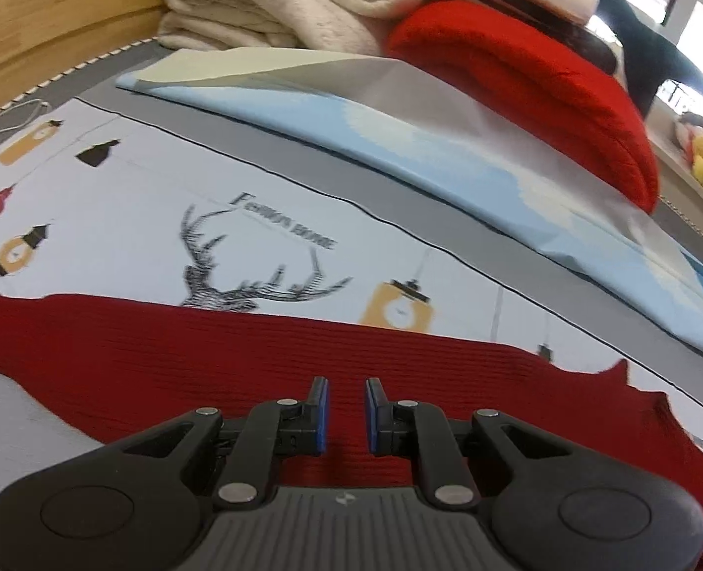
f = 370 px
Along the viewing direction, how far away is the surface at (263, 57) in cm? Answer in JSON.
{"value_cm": 51}
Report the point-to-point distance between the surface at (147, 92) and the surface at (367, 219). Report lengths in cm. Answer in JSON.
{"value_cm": 47}
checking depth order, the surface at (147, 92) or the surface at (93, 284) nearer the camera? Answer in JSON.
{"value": "surface at (93, 284)"}
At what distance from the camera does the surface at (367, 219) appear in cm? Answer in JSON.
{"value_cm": 41}
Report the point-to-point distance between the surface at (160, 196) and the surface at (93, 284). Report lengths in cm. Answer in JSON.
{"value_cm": 13}
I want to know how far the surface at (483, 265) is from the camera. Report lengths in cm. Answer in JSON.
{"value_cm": 41}
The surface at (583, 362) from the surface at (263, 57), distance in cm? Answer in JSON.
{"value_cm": 63}
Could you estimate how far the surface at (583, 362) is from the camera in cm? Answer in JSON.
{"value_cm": 35}
